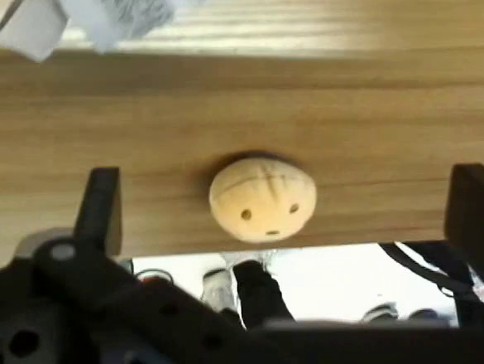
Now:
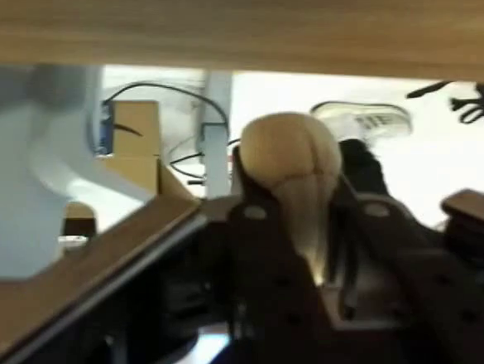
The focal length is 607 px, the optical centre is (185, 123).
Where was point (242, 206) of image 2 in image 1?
on the gripper
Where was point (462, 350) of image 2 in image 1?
on the gripper
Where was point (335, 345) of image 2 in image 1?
on the gripper
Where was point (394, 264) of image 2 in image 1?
on the gripper
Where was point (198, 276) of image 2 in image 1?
on the gripper
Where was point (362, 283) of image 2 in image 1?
on the gripper
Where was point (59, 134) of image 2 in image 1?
out of view
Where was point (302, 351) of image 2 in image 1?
on the gripper
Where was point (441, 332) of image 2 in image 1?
on the gripper
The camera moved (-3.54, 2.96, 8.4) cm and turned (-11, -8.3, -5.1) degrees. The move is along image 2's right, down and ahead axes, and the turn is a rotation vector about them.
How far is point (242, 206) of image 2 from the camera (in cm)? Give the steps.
Same point in image 1: it moves with the camera, so can't triangulate
Depth by eye ≈ 13.2 cm
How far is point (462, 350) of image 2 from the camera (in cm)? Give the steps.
Same point in image 1: it moves with the camera, so can't triangulate
Depth by eye ≈ 8.0 cm
